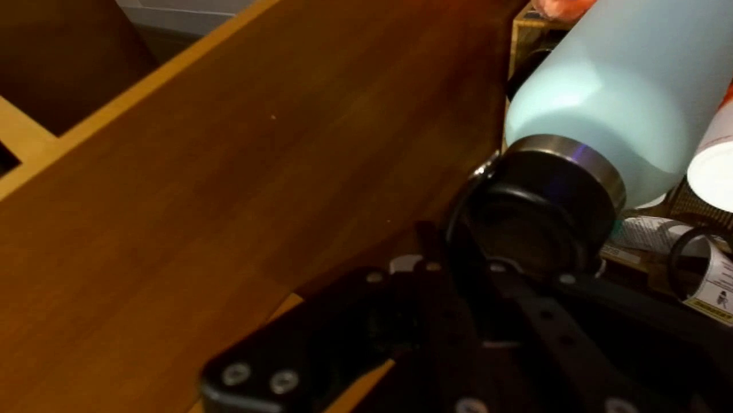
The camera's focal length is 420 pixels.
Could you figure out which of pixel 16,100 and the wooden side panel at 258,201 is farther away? Pixel 16,100
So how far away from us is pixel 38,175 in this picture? 18.5 centimeters
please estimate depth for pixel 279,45 25.6 centimeters
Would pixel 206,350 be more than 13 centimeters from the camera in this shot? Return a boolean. True
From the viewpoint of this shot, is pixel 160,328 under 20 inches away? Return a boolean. True
